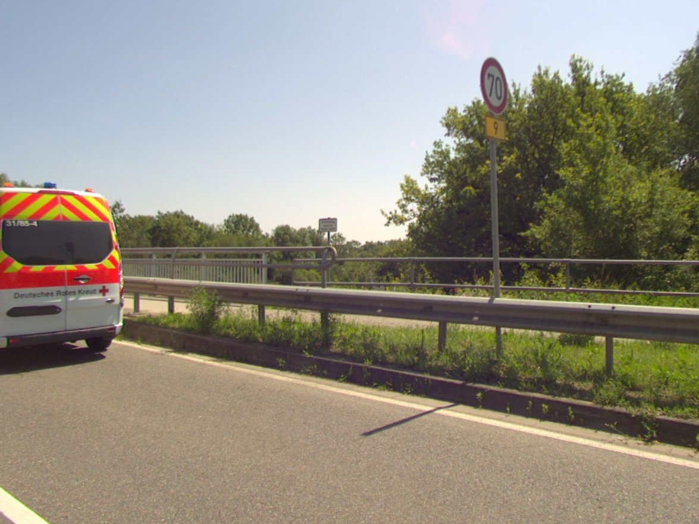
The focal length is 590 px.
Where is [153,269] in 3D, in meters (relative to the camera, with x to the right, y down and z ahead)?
(-2.52, 0.09, 7.72)

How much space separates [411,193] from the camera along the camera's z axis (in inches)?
997

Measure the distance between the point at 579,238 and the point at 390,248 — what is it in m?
17.7

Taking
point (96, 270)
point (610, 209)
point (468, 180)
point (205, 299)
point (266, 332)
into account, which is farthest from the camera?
point (468, 180)

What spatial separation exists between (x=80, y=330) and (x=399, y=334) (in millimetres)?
3947

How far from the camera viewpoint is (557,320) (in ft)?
19.0

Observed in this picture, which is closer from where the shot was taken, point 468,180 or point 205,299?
point 205,299

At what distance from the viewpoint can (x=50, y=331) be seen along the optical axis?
6845mm

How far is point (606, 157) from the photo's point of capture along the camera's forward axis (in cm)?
1697

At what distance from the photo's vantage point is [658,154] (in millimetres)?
25435

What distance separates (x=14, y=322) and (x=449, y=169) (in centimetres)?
2364

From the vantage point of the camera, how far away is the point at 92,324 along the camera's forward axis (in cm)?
712

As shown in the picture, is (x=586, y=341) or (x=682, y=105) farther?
(x=682, y=105)

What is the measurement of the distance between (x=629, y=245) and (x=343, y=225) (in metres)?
8.77

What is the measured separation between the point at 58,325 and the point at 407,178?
63.0 feet

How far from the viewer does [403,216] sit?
79.9 ft

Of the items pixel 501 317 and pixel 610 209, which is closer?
pixel 501 317

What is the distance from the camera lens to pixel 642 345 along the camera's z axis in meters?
7.11

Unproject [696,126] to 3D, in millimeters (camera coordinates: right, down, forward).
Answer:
(13033, -4928, 21751)

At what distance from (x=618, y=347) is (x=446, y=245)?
68.8 feet

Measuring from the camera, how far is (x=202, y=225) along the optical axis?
76.9 m

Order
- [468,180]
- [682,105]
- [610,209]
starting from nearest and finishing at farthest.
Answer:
[610,209] < [682,105] < [468,180]

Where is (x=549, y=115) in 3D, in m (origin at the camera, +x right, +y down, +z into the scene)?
(8.27, -5.90, 24.11)
